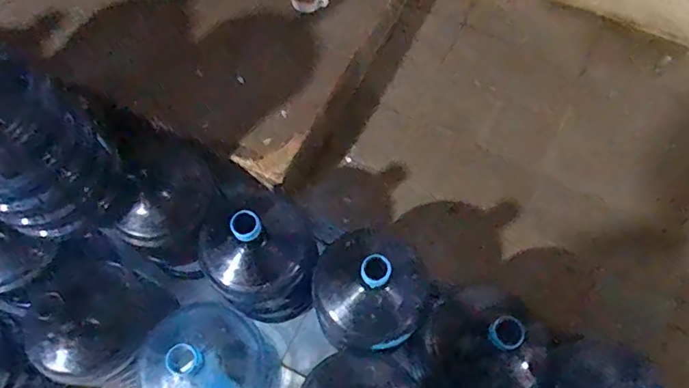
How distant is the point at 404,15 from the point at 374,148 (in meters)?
0.547

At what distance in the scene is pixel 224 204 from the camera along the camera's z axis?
1217 millimetres

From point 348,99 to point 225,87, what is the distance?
1.109 feet

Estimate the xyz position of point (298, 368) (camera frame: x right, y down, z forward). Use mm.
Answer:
(-126, 476, 1367)

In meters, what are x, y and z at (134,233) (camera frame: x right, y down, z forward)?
(-0.476, 0.091, 1.140)

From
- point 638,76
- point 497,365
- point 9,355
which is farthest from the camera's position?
point 638,76

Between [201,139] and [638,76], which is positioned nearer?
[201,139]

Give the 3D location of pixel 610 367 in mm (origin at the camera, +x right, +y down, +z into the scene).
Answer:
(529, 346, 1001)

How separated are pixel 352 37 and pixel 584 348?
0.996 m

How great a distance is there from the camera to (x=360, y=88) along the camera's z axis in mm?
1414

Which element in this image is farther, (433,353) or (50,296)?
(50,296)

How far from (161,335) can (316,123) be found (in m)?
0.631

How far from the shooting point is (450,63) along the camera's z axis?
5.043 ft

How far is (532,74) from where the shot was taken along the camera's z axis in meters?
1.524

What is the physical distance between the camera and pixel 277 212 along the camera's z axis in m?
1.192

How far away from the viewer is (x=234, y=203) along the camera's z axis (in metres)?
1.226

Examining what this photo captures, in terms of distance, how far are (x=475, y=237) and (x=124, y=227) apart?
0.871m

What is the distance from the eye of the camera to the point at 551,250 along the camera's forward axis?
1.302 m

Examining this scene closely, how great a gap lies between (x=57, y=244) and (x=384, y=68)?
95.8 cm

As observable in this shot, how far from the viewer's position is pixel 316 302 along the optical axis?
1106mm

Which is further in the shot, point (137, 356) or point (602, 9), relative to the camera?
point (602, 9)

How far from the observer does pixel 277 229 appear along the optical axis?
1138 mm

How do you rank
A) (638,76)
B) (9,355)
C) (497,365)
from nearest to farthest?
(497,365), (9,355), (638,76)
